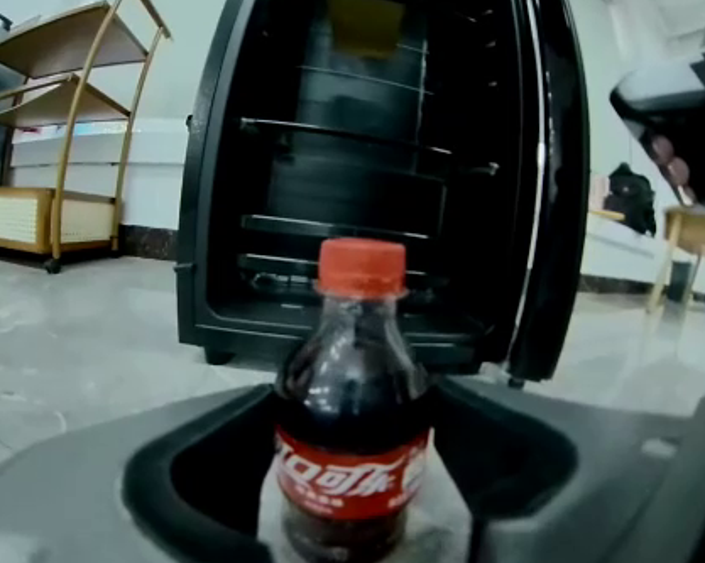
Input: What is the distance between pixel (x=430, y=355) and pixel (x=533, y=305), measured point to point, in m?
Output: The actual distance between pixel (x=430, y=355) and pixel (x=533, y=305) is close to 0.119 m.
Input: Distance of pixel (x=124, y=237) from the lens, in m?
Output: The camera is separated from pixel (x=124, y=237) by 0.613 m.
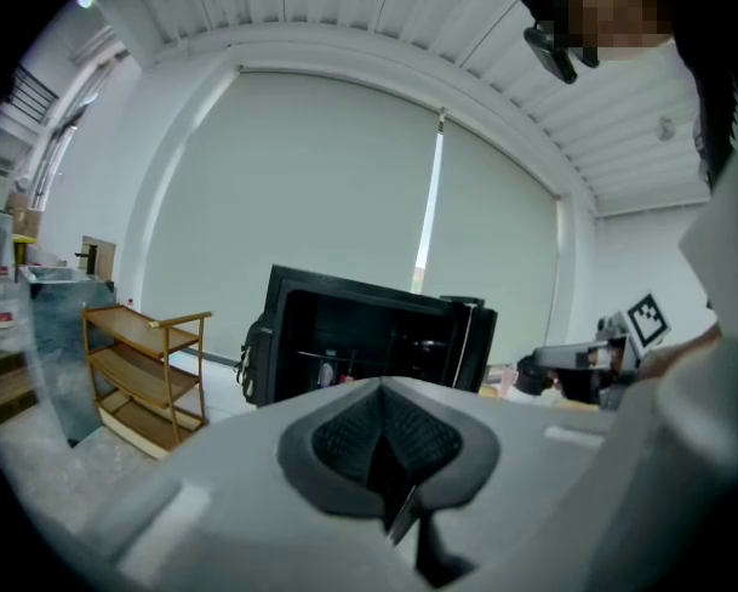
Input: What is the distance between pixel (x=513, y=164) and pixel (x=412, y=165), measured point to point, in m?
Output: The actual distance between pixel (x=513, y=164) and pixel (x=412, y=165) is close to 1.183 m.
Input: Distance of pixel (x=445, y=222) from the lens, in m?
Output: The camera is separated from pixel (x=445, y=222) by 1.103 m.
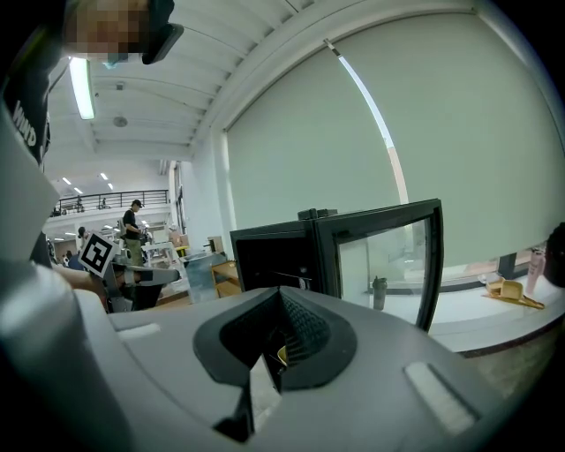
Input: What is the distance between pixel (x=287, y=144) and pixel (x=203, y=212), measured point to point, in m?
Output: The actual distance between pixel (x=287, y=144) and pixel (x=203, y=212) is close to 1.677 m.
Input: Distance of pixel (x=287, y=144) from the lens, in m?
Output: The camera is separated from pixel (x=287, y=144) by 1.081 m.
